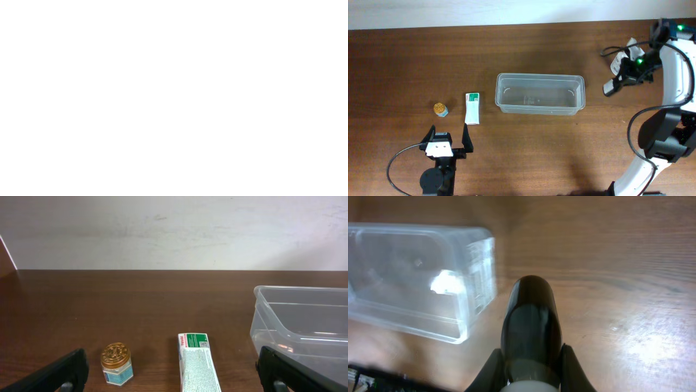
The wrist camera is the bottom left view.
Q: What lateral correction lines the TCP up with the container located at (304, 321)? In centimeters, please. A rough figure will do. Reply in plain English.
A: It's 25 cm right.
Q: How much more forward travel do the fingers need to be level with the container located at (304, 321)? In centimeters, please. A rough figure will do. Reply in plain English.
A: That'd be 21 cm.
